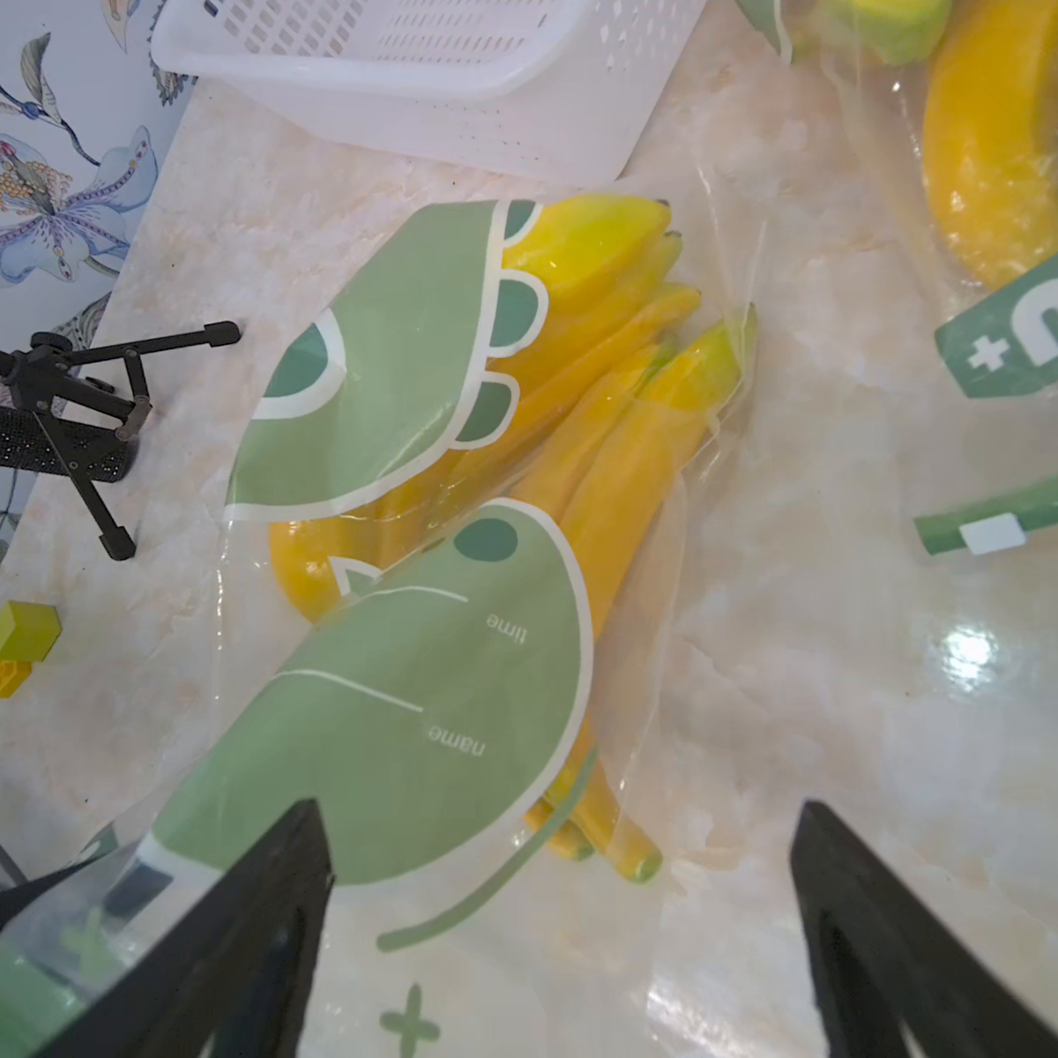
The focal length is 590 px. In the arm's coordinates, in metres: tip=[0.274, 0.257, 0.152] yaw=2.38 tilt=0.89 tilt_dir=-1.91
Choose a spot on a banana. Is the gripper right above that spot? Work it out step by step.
Banana: at (1008, 46)
Where the gripper would land: (747, 778)
Gap right in the image ≈ 0.103 m
Gap up in the image ≈ 0.188 m
Image right, in the arm's axes = (cos(yaw), sin(yaw)) = (cos(2.38), sin(2.38)) = (-0.724, 0.690)
Image up, in the arm's axes = (-sin(yaw), cos(yaw)) = (-0.690, -0.724)
Move = gap right × image right + gap up × image up = 0.103 × (-0.724, 0.690) + 0.188 × (-0.690, -0.724) = (-0.204, -0.065) m
Goal = tip + move = (0.274, 0.257) + (-0.204, -0.065) = (0.070, 0.192) m
Distance to move = √((-0.204)² + (-0.065)²) = 0.214 m
Lined up (within 0.02 m)? 0.214 ≥ 0.02, so no
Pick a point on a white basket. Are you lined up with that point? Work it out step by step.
White basket: at (514, 85)
Where the gripper would land: (747, 778)
Gap right in the image ≈ -0.042 m
Gap up in the image ≈ 0.217 m
Image right, in the arm's axes = (cos(yaw), sin(yaw)) = (cos(2.38), sin(2.38)) = (-0.724, 0.690)
Image up, in the arm's axes = (-sin(yaw), cos(yaw)) = (-0.690, -0.724)
Move = gap right × image right + gap up × image up = -0.042 × (-0.724, 0.690) + 0.217 × (-0.690, -0.724) = (-0.119, -0.186) m
Goal = tip + move = (0.274, 0.257) + (-0.119, -0.186) = (0.155, 0.071) m
Distance to move = √((-0.119)² + (-0.186)²) = 0.221 m
Lined up (within 0.02 m)? 0.221 ≥ 0.02, so no
